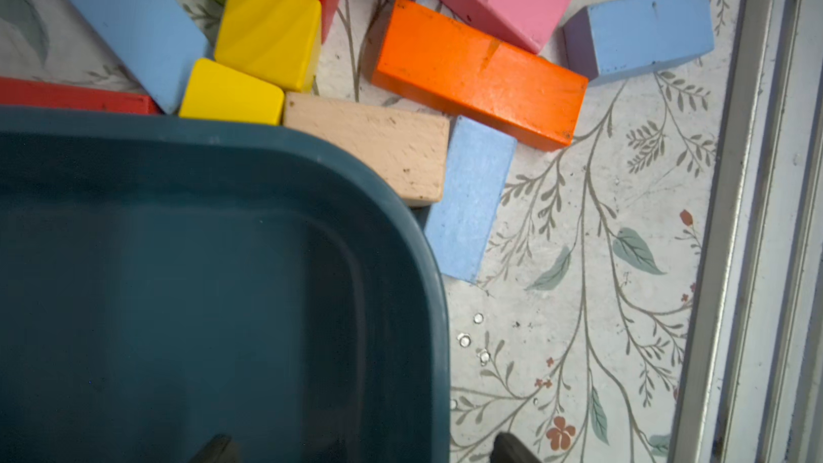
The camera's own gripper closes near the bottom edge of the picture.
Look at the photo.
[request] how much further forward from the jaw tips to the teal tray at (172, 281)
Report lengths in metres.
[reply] roughly 0.054 m
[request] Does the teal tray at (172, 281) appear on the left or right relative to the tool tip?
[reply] left
